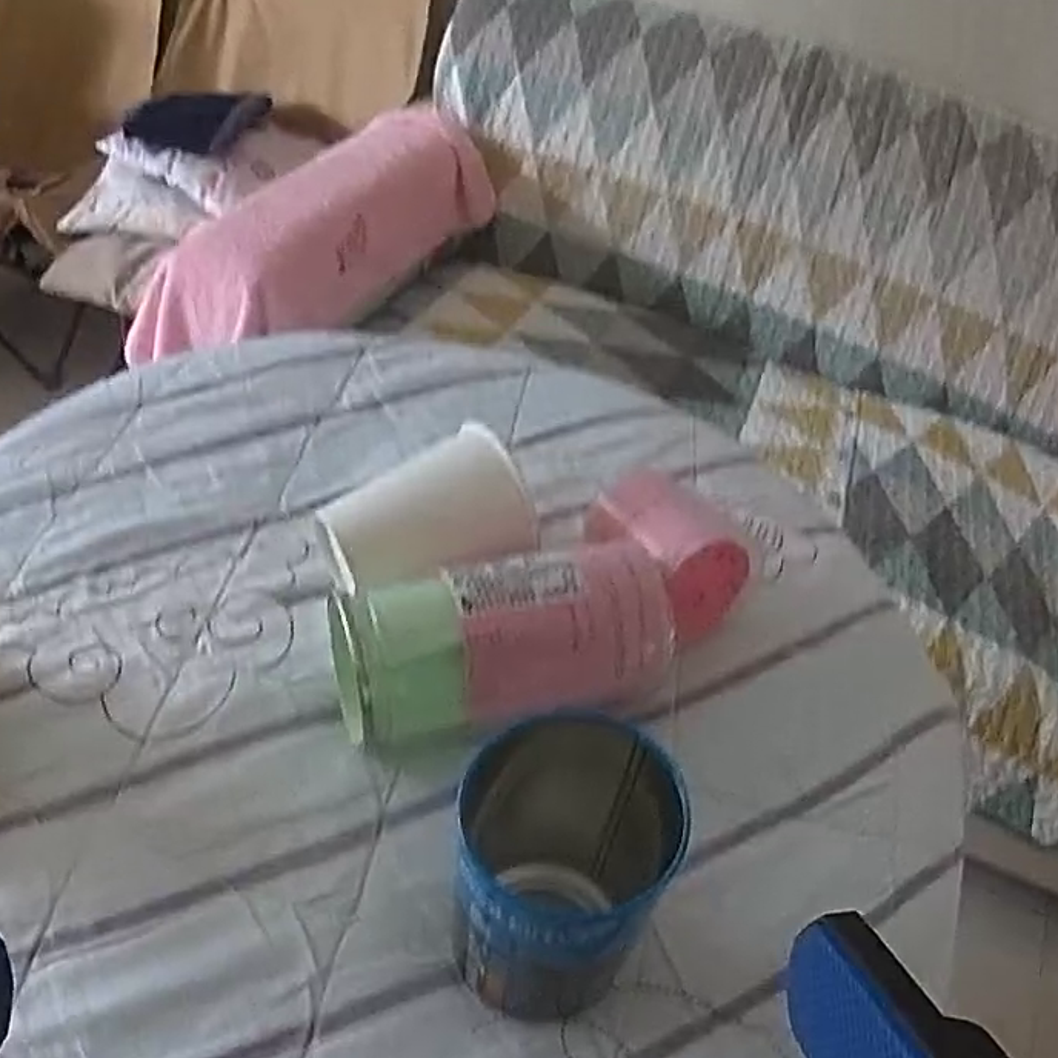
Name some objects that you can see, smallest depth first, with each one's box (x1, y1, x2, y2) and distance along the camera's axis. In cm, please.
blue mesh cup: [457, 712, 690, 1020], 31.3 cm
green and pink bottle: [329, 540, 678, 746], 35.7 cm
pink cup: [584, 471, 752, 646], 40.0 cm
white paper cup: [317, 423, 538, 592], 41.5 cm
pink towel: [125, 106, 495, 366], 106.5 cm
pillow: [40, 232, 166, 315], 137.2 cm
pillow: [60, 157, 209, 241], 137.8 cm
pillow: [101, 125, 328, 217], 138.7 cm

